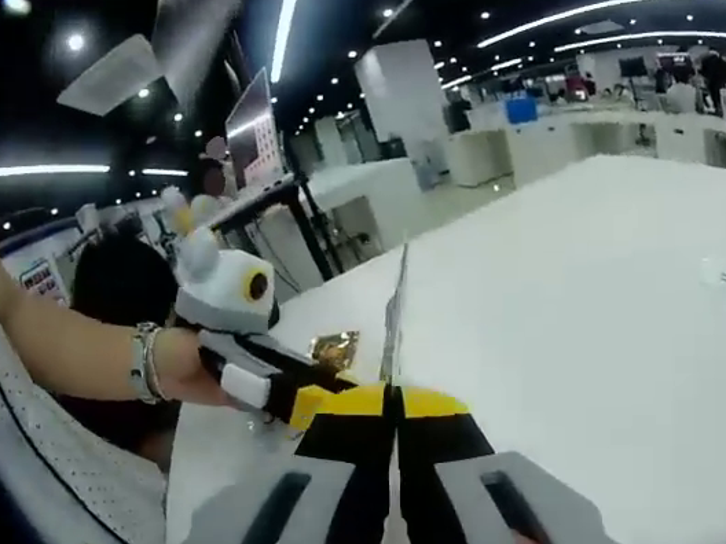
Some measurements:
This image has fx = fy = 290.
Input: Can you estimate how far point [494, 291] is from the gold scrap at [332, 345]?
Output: I'd say 20.0 cm.
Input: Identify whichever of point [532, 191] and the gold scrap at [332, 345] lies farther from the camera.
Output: Point [532, 191] is farther.
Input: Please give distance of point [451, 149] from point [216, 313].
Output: Somewhere around 373.1 cm.
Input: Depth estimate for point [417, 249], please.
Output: It's 49.7 cm away.
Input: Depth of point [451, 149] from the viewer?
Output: 334.2 cm or so.
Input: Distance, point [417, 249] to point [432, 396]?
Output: That's roughly 41.5 cm.
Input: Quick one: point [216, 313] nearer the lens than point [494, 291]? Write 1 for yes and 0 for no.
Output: 1
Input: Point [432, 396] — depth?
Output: Estimated at 9.7 cm.
